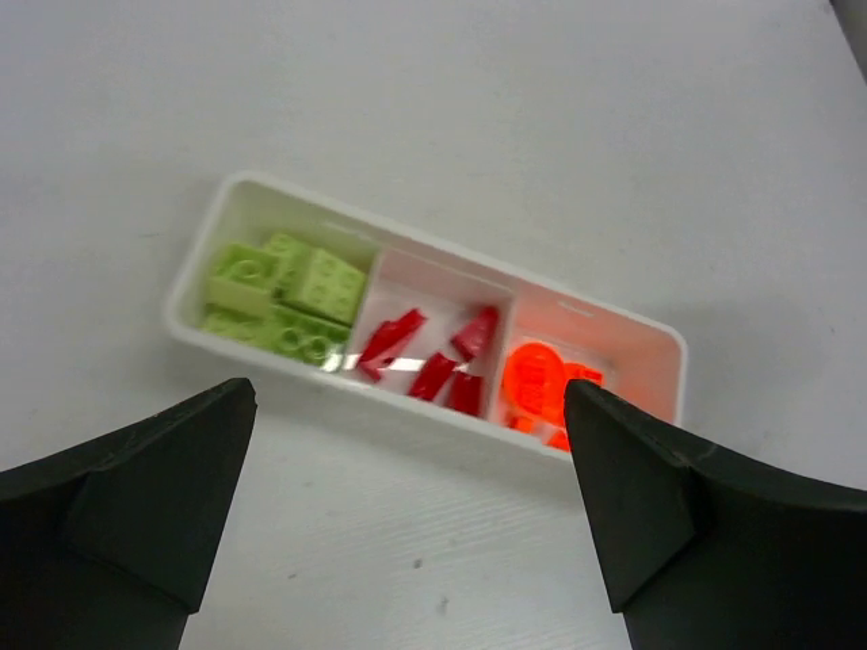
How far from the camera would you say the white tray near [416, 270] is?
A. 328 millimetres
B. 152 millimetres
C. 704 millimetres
A
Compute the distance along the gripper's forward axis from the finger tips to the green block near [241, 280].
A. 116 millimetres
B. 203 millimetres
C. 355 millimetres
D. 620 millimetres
A
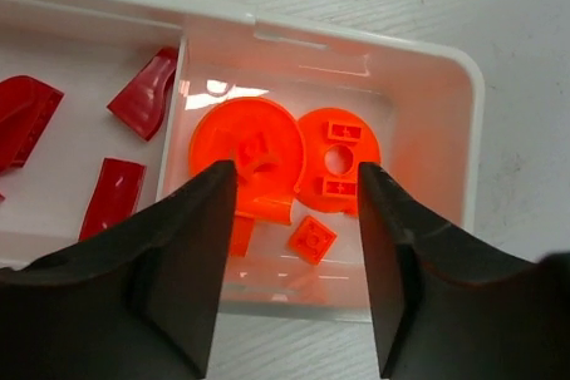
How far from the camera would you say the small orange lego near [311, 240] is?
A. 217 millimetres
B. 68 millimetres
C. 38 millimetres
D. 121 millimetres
A
